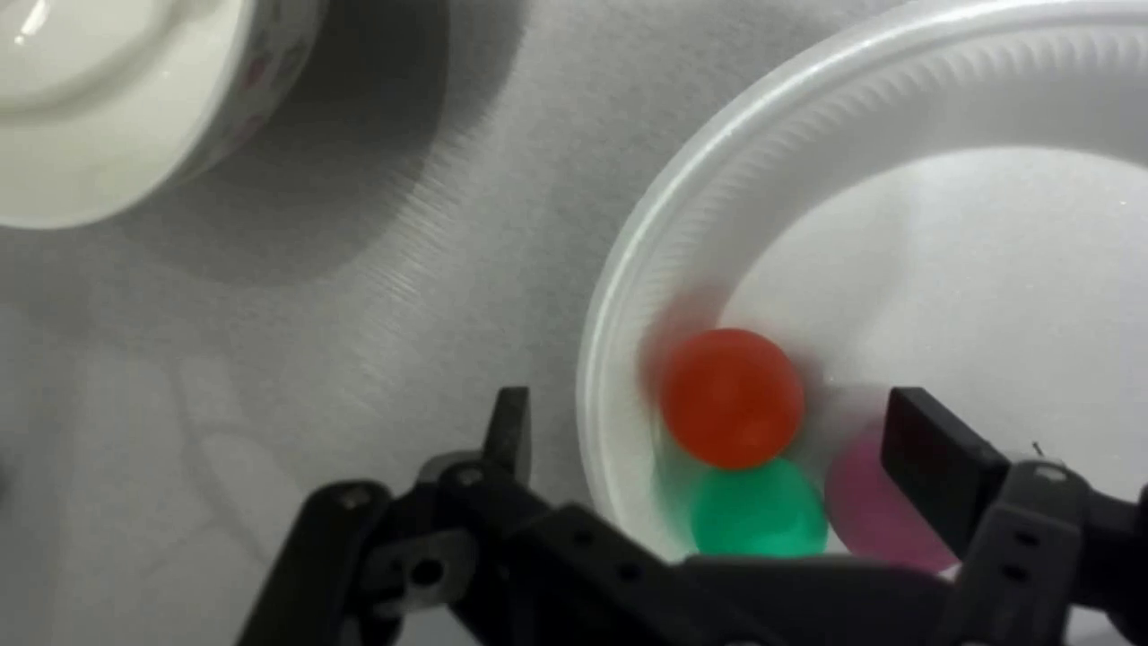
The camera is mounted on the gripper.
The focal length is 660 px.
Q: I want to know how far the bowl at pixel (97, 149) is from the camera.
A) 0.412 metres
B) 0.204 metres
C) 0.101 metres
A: B
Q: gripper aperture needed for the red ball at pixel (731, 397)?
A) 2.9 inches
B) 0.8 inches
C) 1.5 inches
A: C
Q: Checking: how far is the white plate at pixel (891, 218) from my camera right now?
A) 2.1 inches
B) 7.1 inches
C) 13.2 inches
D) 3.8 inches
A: B
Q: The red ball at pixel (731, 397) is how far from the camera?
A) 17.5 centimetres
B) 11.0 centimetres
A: A
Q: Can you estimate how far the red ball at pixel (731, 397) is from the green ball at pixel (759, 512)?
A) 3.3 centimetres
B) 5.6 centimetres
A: A
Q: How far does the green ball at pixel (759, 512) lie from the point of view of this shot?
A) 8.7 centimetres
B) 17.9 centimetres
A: B
